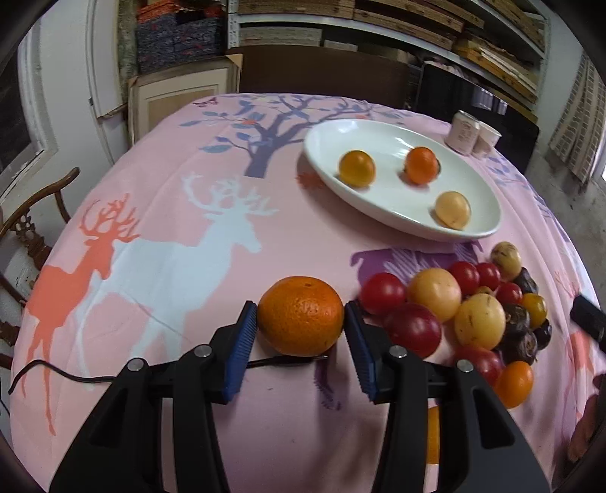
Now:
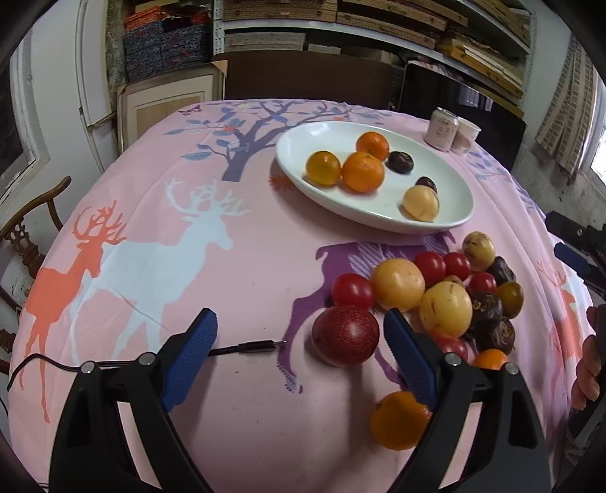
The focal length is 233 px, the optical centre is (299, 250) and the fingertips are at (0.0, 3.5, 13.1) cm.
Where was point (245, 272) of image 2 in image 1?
[276, 277]
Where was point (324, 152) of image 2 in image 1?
[358, 151]
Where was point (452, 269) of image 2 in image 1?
[483, 280]
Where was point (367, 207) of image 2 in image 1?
[402, 211]
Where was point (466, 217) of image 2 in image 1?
[496, 227]
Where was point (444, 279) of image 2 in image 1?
[478, 291]
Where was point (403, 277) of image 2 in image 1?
[442, 288]
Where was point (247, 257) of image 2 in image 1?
[277, 261]
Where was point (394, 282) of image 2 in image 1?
[433, 294]
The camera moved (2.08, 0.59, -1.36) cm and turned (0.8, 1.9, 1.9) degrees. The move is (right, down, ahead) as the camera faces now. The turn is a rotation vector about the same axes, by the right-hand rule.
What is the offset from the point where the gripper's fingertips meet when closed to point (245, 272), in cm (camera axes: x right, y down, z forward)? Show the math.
In image 1: (276, 277)
Lens distortion: small
Without the rotation = (276, 277) rotated by (-0.8, -1.9, -1.9) degrees = (269, 281)
Shift in x = 269 - 245 = 24 px
Pixels from centre = 269 - 299 = -30 px
Depth = (focal length × move right - pixels from centre × move ahead) / shift = (233 × 2.08 - (-30) × (-1.36)) / 24 = (484.64 - 40.8) / 24 = 443.84 / 24 = 18.5 cm
Right of the camera = (x - centre x) × depth / focal length = (245 - 299) × 18.5 / 233 = -4.3 cm
Down from the camera = (y - centre y) × depth / focal length = (272 - 250) × 18.5 / 233 = 1.7 cm
From the fingertips = (right, down, depth) - fingertips = (-4.3, 1.7, 18.5) - (0.0, 3.5, 13.1) = (-4.3, -1.8, 5.4) cm
Would closing now pinch that exact spot? no
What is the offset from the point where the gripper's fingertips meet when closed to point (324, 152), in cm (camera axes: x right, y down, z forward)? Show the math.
In image 1: (358, 151)
Lens distortion: too large to triangulate
Depth ≈ 22.9 cm
Right of the camera ≈ 2.6 cm
Down from the camera ≈ -10.3 cm
From the fingertips = (right, down, depth) - fingertips = (2.6, -10.3, 22.9) - (0.0, 3.5, 13.1) = (2.6, -13.8, 9.8) cm
Would closing now pinch that exact spot? no
